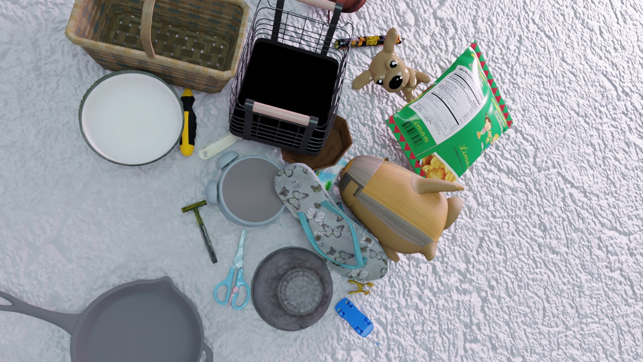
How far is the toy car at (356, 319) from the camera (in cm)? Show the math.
Opposite edges: (338, 301), (370, 333)
True span parallel to the image plane ≈ 8.0 cm
Span in pixels = √((370 − 338)² + (333 − 301)²) = 45 px
Focal length ≈ 460 px
Depth = focal length × true span / span in pixels = 460 × 8.0 / 45 = 81.8 cm
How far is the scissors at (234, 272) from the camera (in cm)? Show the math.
Opposite edges: (246, 232), (214, 298)
True span parallel to the image plane ≈ 12.6 cm
Span in pixels = √((246 − 214)² + (298 − 232)²) = 73 px
Depth = focal length × true span / span in pixels = 460 × 12.6 / 73 = 79.4 cm
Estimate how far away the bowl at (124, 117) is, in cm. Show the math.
Opposite edges: (78, 117), (183, 117)
True span parallel to the image plane ≈ 16.9 cm
Span in pixels = 183 − 78 = 105 px
Depth = focal length × true span / span in pixels = 460 × 16.9 / 105 = 74.0 cm
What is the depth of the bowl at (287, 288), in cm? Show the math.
Opposite edges: (292, 246), (292, 331)
True span parallel to the image plane ≈ 14.2 cm
Span in pixels = 331 − 246 = 85 px
Depth = focal length × true span / span in pixels = 460 × 14.2 / 85 = 76.8 cm
